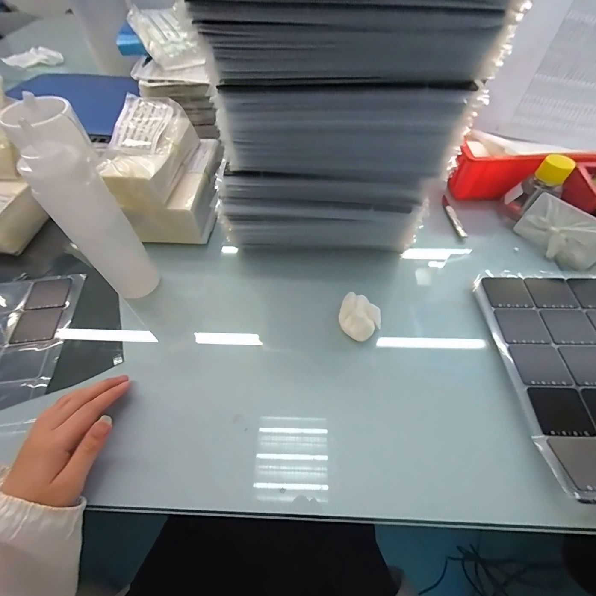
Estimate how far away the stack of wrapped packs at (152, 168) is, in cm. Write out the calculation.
Edge pixels: (160, 98), (160, 243)
Actual size ≈ 23.1 cm
Size in the image = 243 − 98 = 145 px
Focal length ≈ 300 px
Distance = focal length × actual size ÷ size in the image = 300 × 23.1 ÷ 145 = 47.8 cm
